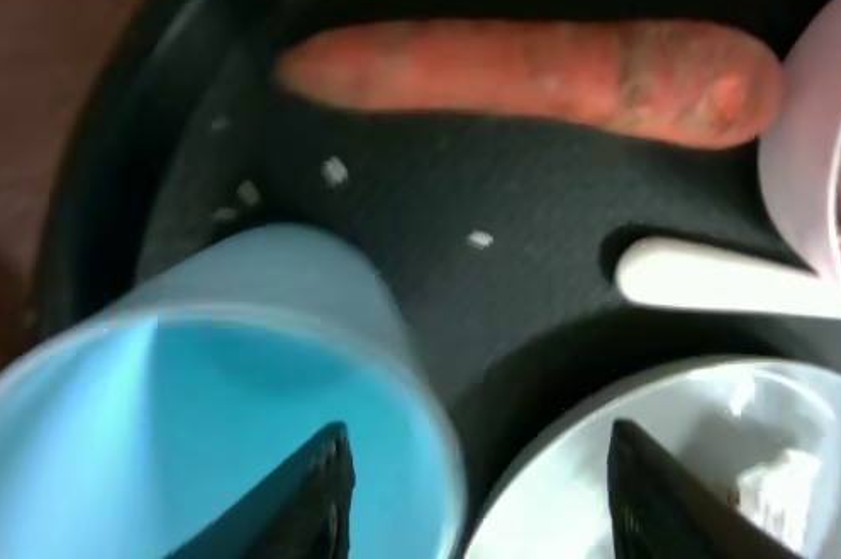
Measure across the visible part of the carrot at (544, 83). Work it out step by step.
Actual size ≈ 12.8 cm
Edges: (282, 81), (784, 85)
Size in pixels = √((784 − 282)² + (85 − 81)²) = 502 px
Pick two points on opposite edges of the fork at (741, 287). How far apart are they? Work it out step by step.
Actual size ≈ 2.0 cm
Edges: (739, 312), (745, 255)
Size in pixels = √((745 − 739)² + (312 − 255)²) = 57 px
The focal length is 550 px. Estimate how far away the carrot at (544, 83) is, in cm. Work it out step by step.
Depth = focal length × actual size ÷ size in pixels = 550 × 12.8 ÷ 502 = 14.0 cm
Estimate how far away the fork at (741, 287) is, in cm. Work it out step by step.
Depth = focal length × actual size ÷ size in pixels = 550 × 2.0 ÷ 57 = 19.3 cm
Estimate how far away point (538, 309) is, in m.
0.181
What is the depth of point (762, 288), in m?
0.188
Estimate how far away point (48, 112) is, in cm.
14.1
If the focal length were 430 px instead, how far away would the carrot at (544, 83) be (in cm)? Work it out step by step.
Depth = focal length × actual size ÷ size in pixels = 430 × 12.8 ÷ 502 = 11.0 cm
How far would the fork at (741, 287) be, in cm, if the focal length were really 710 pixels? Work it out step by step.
Depth = focal length × actual size ÷ size in pixels = 710 × 2.0 ÷ 57 = 24.9 cm
